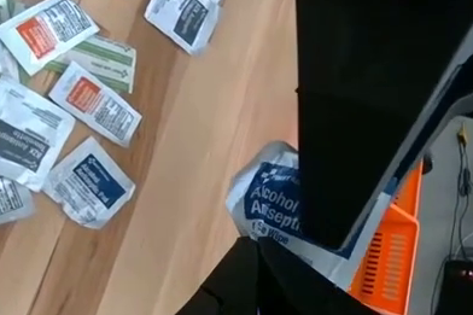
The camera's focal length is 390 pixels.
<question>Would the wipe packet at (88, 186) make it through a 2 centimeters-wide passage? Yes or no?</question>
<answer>No</answer>
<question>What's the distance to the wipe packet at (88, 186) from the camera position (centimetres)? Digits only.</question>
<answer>26.8</answer>
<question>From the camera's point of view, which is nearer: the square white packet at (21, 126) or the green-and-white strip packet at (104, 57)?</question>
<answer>square white packet</answer>
